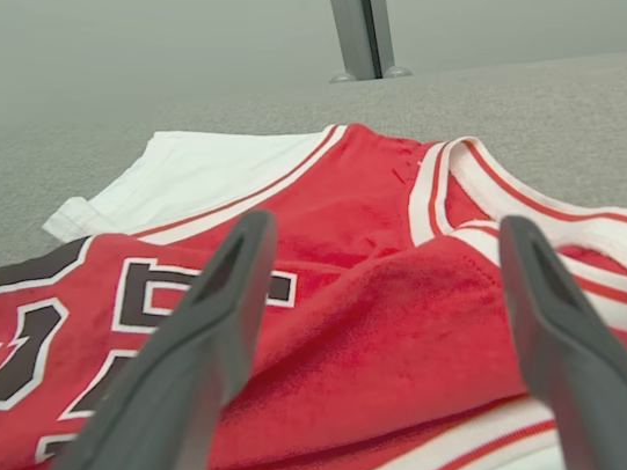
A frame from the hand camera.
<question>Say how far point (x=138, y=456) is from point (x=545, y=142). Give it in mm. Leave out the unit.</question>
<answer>275</answer>
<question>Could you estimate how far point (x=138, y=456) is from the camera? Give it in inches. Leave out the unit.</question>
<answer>2.6</answer>
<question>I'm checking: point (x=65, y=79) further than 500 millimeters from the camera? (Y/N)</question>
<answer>Y.</answer>
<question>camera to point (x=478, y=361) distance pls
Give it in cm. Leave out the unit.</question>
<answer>16.8</answer>
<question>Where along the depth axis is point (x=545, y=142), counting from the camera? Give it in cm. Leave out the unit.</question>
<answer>29.0</answer>
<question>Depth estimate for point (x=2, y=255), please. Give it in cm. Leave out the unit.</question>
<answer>31.9</answer>
